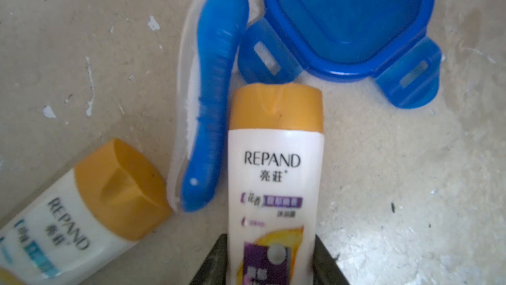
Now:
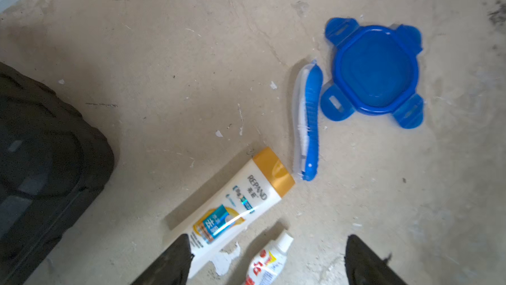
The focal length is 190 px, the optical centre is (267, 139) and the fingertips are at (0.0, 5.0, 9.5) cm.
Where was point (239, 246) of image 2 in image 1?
out of view
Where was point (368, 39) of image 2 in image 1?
out of view
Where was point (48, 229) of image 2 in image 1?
out of view
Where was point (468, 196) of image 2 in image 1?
out of view
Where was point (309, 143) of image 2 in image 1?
[200, 136]
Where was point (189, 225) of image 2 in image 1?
out of view
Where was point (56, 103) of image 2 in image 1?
out of view
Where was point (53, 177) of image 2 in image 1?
out of view
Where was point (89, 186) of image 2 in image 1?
out of view
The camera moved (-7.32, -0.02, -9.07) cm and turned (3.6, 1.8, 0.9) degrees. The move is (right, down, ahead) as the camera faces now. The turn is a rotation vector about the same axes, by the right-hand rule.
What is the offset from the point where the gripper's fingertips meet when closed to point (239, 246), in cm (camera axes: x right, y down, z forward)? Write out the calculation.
Same point in image 1: out of view, so can't triangulate
Estimated depth ≈ 18.0 cm
Right of the camera ≈ -2.7 cm
Down from the camera ≈ 9.5 cm
From the fingertips = (right, down, depth) − fingertips = (-2.7, 9.5, 18.0) − (0.0, 5.0, 9.5) = (-2.7, 4.5, 8.5) cm
Is that point where the fingertips would close? no
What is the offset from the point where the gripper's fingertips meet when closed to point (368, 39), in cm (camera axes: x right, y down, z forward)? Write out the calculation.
Same point in image 1: out of view, so can't triangulate
Estimated depth ≈ 19.4 cm
Right of the camera ≈ 10.3 cm
Down from the camera ≈ -9.5 cm
From the fingertips = (right, down, depth) − fingertips = (10.3, -9.5, 19.4) − (0.0, 5.0, 9.5) = (10.3, -14.5, 9.9) cm
Is that point where the fingertips would close? no
